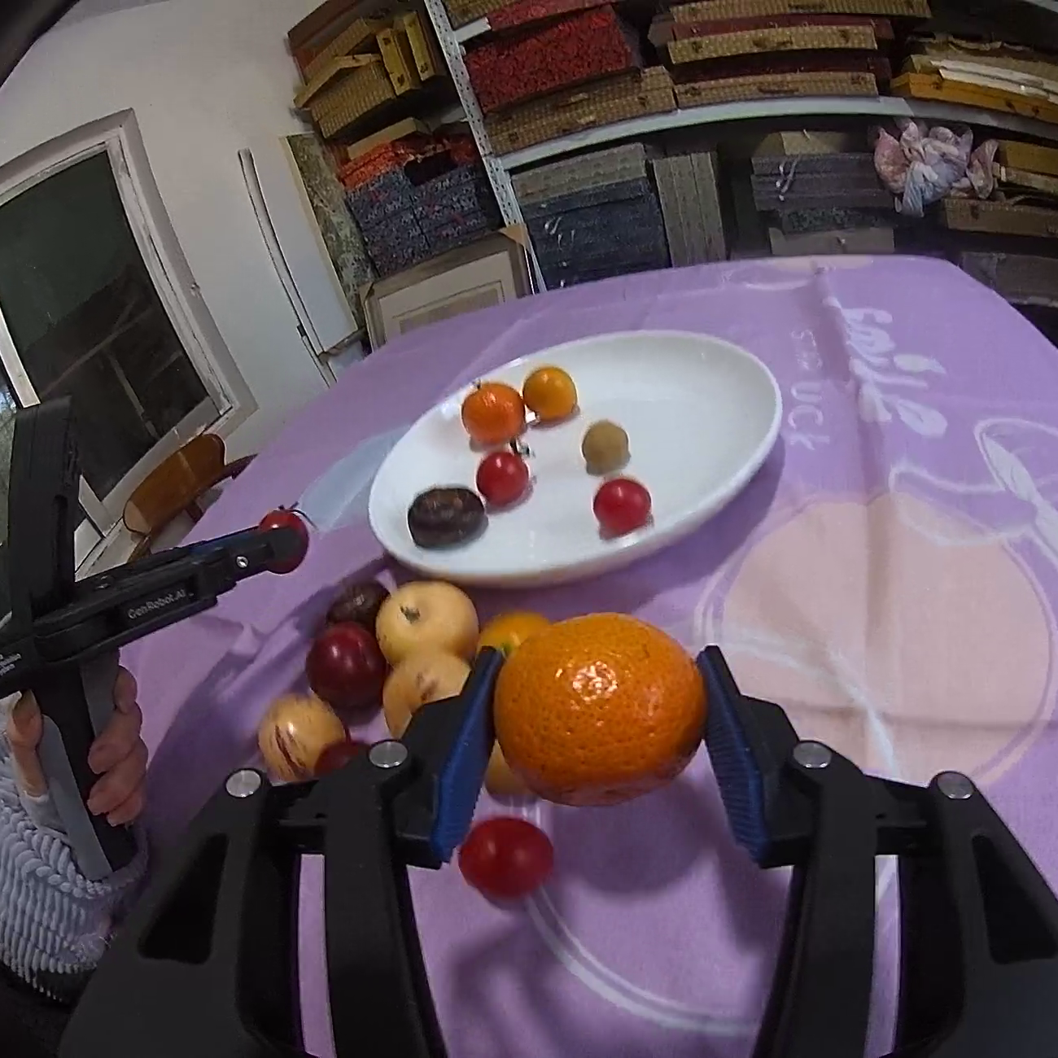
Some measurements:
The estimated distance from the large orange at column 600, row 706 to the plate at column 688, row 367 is 29 centimeters.
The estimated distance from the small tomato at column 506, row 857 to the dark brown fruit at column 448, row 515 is 18 centimeters.
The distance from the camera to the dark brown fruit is 26 centimeters.
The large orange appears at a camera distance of 9 centimeters.
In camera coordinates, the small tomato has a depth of 12 centimeters.
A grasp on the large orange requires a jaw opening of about 5 centimeters.
